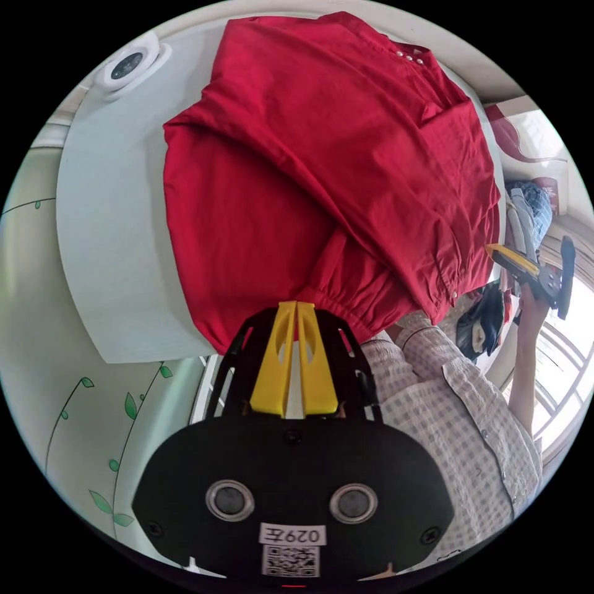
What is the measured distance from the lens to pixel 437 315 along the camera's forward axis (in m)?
0.23
